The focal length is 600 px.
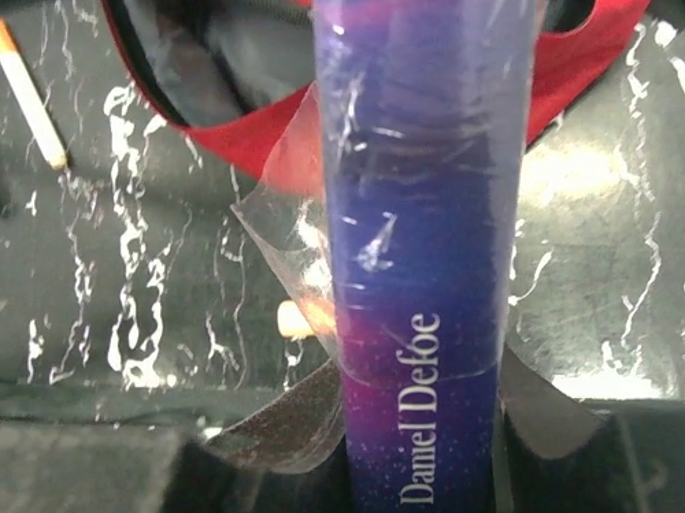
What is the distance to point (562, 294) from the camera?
37.4cm

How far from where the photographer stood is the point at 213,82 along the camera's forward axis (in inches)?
15.20

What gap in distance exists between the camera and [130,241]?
454 mm

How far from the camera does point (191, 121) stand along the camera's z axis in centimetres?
37.7

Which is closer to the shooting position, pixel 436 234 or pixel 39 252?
pixel 436 234

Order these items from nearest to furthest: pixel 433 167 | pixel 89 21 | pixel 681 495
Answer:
pixel 681 495, pixel 433 167, pixel 89 21

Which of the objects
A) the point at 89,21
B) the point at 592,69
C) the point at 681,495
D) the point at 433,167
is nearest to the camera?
the point at 681,495

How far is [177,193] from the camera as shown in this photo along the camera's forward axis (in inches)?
17.57

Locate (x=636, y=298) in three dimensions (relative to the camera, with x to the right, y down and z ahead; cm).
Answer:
(19.0, 2.8, 36.2)

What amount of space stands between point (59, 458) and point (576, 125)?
39.1cm

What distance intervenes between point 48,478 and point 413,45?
4.3cm

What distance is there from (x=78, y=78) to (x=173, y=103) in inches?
5.27

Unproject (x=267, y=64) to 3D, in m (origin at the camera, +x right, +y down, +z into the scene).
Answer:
(-0.047, -0.126, 0.401)

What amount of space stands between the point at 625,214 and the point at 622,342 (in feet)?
0.276

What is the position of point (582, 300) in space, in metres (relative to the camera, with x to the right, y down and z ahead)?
(0.157, 0.029, 0.371)

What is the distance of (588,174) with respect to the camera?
0.372 meters

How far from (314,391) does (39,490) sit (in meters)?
0.069

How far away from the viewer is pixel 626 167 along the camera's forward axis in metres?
0.365

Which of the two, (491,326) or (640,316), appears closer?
(491,326)

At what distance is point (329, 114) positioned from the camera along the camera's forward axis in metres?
0.061

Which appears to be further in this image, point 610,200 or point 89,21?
point 89,21

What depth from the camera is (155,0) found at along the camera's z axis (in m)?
0.379

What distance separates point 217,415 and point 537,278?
242mm
